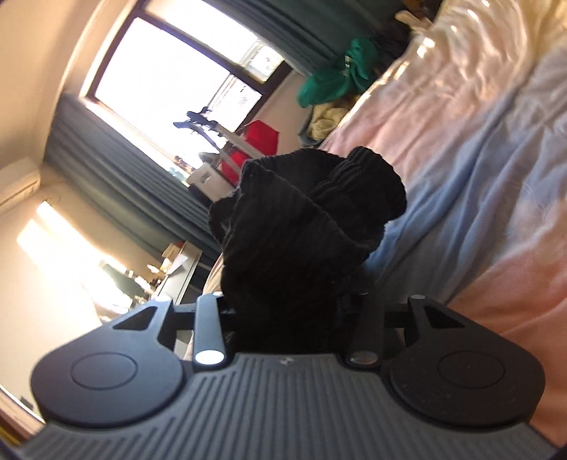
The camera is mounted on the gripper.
Question: Work out whether point (145, 251) or point (225, 154) is the more distant one. Format: JSON
Answer: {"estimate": "point (145, 251)"}

Question: Let me check the distance from point (311, 247) to point (159, 41). (Unit: cm) Format: JSON
Answer: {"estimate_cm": 227}

Question: Point (68, 154) is how far from point (202, 244) in cm? Format: JSON
Answer: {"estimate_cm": 155}

Question: Calculate the distance from point (141, 281) to point (145, 251). (Unit: cm) Format: JSON
Answer: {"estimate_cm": 39}

Question: Range to point (141, 281) in cm? Format: JSON
Answer: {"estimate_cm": 178}

Question: Estimate how far from the lens point (159, 41) is. (Unit: cm) Format: JSON
Answer: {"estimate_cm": 154}

Question: Which is farther away in this picture, point (202, 244) or point (311, 247)? Format: JSON
Answer: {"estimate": "point (202, 244)"}

